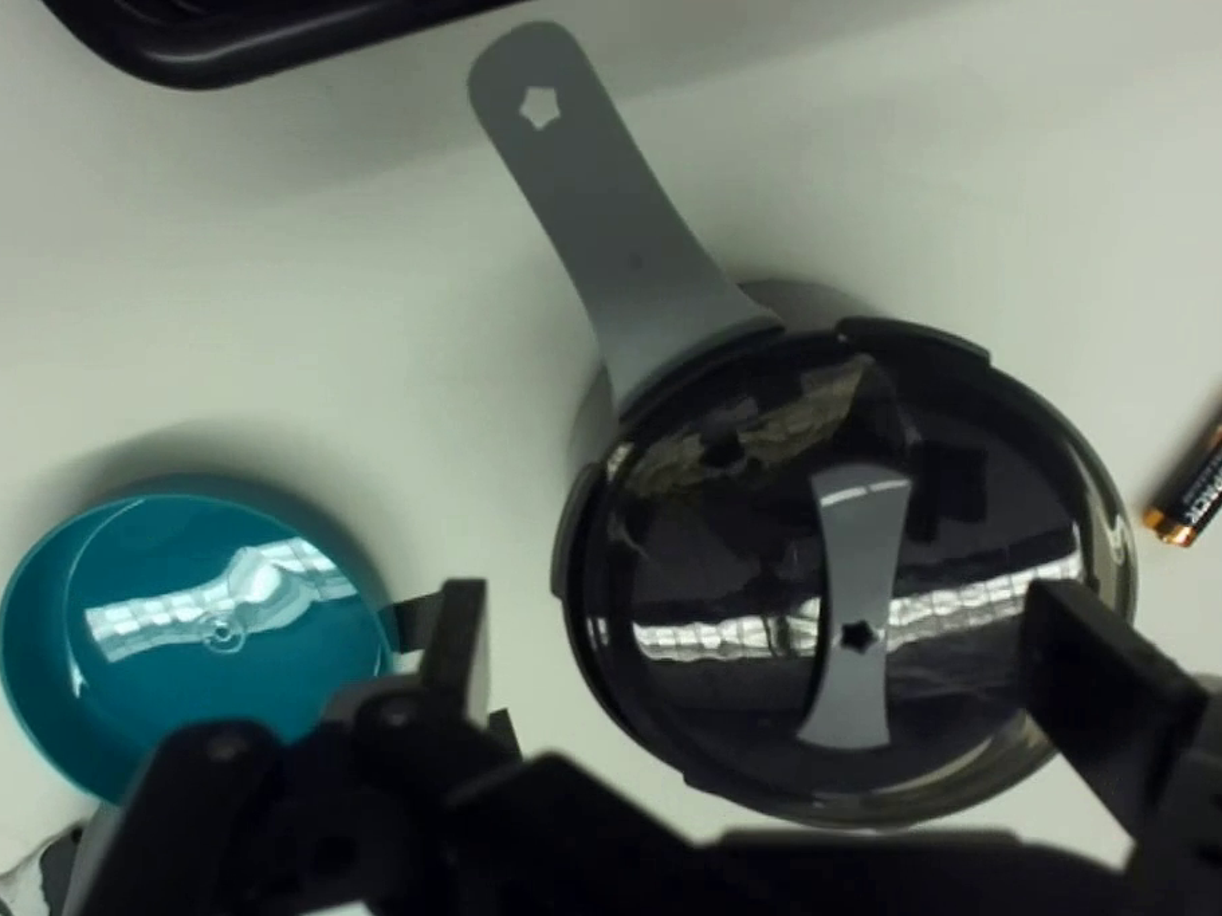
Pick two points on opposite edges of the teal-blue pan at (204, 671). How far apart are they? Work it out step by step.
Real span ≈ 11.3 cm
Edges: (5, 694), (357, 559)
Span in the image = √((357 − 5)² + (694 − 559)²) = 377 px
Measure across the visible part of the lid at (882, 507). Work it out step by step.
Real span ≈ 10.3 cm
Edges: (720, 793), (973, 349)
Span in the image = √((973 − 720)² + (793 − 349)²) = 511 px
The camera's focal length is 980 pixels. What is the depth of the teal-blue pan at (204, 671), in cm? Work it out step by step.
Depth = focal length × real span / span in the image = 980 × 11.3 / 377 = 29.4 cm
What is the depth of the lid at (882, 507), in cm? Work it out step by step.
Depth = focal length × real span / span in the image = 980 × 10.3 / 511 = 19.8 cm
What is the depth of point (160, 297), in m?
0.270
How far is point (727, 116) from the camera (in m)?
0.253
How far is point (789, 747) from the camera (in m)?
0.204
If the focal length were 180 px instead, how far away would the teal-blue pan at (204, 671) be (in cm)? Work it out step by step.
Depth = focal length × real span / span in the image = 180 × 11.3 / 377 = 5.4 cm
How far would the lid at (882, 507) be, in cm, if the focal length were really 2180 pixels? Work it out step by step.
Depth = focal length × real span / span in the image = 2180 × 10.3 / 511 = 43.9 cm
